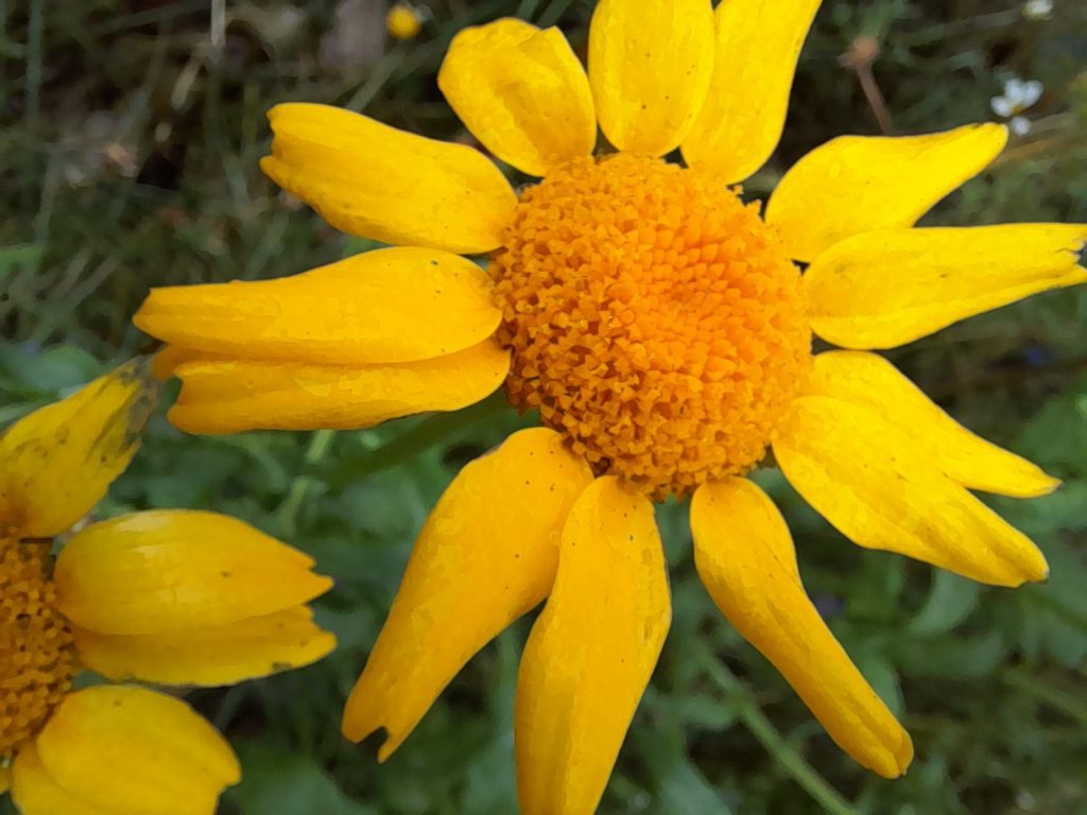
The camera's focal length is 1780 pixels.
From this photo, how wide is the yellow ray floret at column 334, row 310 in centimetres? 0.5 centimetres
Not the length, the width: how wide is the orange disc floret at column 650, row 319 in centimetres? 1.6 centimetres
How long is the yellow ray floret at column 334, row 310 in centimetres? 1.8 centimetres
